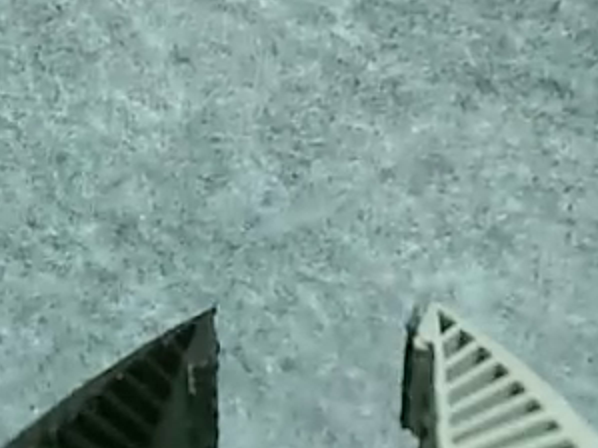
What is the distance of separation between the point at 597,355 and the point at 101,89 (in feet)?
0.296

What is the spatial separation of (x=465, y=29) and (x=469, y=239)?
0.035 metres

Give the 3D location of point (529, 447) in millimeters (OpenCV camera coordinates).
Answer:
(24, 23, 96)

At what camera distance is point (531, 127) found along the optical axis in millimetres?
148

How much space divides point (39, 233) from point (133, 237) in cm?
1.5

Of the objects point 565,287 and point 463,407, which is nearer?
point 463,407

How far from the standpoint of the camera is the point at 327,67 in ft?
0.491

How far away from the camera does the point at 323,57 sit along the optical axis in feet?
0.492

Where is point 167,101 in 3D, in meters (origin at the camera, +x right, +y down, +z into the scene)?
(-0.022, -0.020, 0.149)

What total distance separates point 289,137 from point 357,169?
0.040 feet

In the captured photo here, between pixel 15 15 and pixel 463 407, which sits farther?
pixel 15 15

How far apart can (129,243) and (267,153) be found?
2.7cm

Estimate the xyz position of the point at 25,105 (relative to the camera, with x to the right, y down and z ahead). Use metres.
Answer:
(-0.046, -0.020, 0.149)

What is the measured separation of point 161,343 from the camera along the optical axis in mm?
120

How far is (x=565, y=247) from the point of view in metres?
0.145

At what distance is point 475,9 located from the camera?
150 millimetres

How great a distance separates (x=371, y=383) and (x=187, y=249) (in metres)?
0.036

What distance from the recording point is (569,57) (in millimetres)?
150

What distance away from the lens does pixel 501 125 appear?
148mm

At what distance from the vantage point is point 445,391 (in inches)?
4.19
